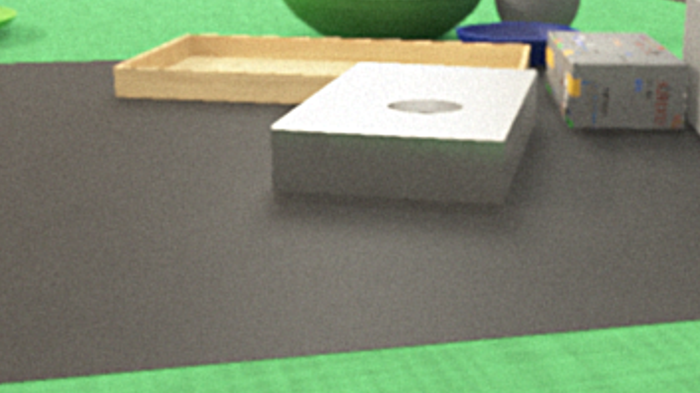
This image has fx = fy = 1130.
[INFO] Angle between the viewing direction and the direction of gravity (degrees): 73°
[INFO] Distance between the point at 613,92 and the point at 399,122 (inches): 5.1 inches
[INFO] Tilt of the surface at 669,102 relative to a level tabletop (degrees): 90°
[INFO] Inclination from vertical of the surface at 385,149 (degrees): 0°
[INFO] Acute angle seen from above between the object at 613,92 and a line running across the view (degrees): 87°
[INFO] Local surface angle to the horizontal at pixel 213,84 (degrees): 90°
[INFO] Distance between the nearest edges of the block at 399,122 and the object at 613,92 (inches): 0.5 inches
